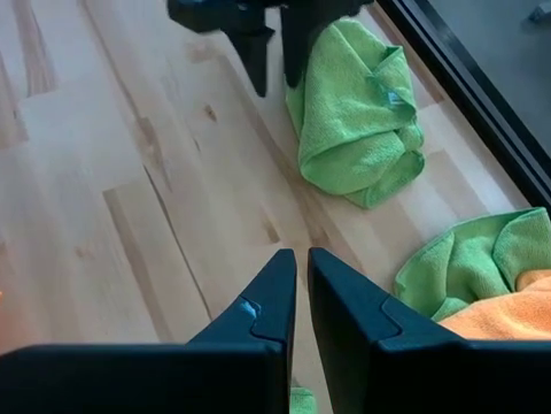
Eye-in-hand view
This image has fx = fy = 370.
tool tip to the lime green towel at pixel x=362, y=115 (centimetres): 28.7
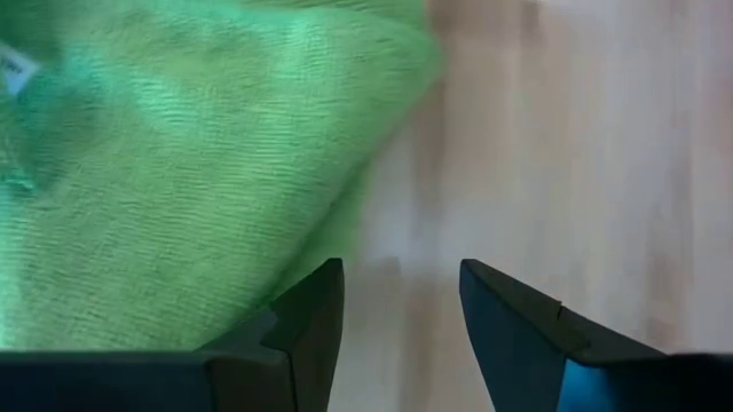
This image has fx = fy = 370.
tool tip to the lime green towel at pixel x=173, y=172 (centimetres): 7.2
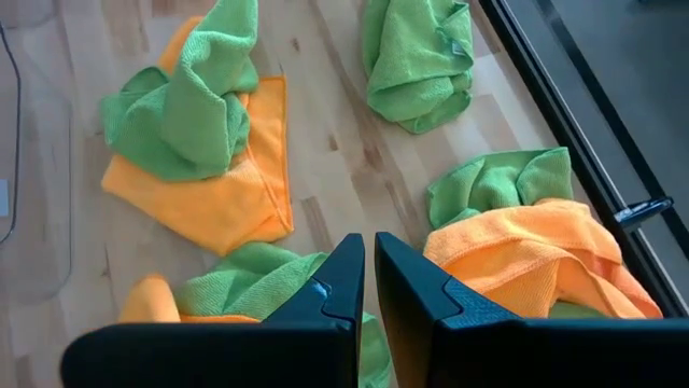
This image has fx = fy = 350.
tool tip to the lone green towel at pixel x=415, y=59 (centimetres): 34.7
